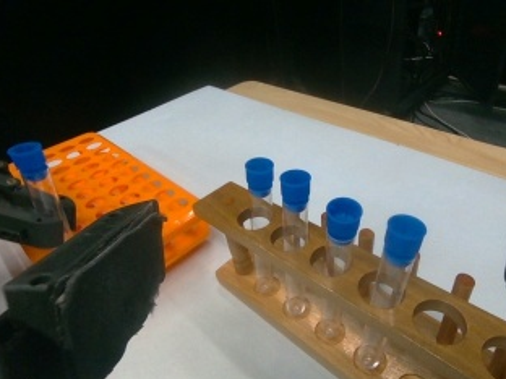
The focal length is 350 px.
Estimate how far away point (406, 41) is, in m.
1.632
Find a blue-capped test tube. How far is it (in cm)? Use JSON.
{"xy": [258, 166], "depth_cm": 19.8}
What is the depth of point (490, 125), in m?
1.720
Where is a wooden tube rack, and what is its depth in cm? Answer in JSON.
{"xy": [435, 360], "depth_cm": 14.5}
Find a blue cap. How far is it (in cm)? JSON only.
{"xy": [406, 230], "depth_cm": 15.0}
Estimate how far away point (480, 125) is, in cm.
172.8
